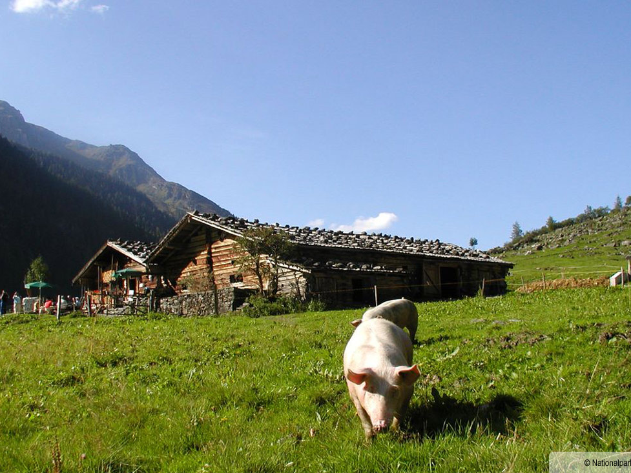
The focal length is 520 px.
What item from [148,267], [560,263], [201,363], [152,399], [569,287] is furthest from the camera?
[560,263]

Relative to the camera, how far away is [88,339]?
1554cm

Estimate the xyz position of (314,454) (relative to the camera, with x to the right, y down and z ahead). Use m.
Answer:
(0.00, 2.32, 5.54)

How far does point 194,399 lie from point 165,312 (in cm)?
2111

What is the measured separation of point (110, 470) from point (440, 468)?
3.37m

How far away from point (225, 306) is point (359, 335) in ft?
63.5

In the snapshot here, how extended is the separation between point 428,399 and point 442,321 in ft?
31.6

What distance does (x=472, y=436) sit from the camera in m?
5.57

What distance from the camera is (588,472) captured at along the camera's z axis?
4.52 meters

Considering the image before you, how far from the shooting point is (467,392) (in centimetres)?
732

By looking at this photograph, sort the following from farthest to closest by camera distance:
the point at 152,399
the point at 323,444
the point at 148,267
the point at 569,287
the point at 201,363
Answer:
the point at 148,267
the point at 569,287
the point at 201,363
the point at 152,399
the point at 323,444

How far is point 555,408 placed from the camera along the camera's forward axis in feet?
19.9

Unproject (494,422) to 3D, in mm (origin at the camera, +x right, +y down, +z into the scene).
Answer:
(2106, 2199, 6036)

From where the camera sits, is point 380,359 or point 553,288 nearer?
point 380,359

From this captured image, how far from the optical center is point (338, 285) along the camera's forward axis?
28222mm

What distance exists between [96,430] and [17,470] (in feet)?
3.72

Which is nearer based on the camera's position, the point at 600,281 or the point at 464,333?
the point at 464,333

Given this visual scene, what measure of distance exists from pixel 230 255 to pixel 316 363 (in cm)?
2287

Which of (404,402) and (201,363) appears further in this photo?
(201,363)

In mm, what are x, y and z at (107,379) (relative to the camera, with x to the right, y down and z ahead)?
(-3834, 2653, 9815)

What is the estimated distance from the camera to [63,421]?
7.41 meters

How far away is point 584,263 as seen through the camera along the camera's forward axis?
68196 millimetres

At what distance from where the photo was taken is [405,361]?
265 inches
